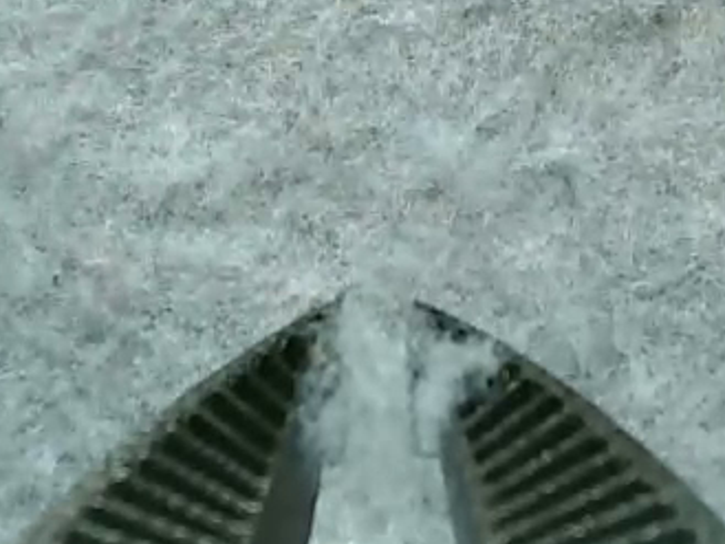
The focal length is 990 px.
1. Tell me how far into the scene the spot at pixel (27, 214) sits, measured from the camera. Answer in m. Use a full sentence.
Along the camera's viewing axis, the spot at pixel (27, 214) is 0.175 m out.
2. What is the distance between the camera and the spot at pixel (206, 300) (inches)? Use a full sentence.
The camera is separated from the spot at pixel (206, 300) by 6.8 in.
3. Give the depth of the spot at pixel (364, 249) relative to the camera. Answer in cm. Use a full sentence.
In camera coordinates, the spot at pixel (364, 249) has a depth of 17.6 cm.
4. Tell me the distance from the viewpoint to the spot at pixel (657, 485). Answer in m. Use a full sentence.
The range from the camera to the spot at pixel (657, 485) is 0.097 m.
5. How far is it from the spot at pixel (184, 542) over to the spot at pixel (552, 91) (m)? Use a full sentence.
As the crow flies, the spot at pixel (184, 542) to the spot at pixel (552, 91) is 0.119 m.
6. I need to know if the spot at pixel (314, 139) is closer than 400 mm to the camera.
Yep.
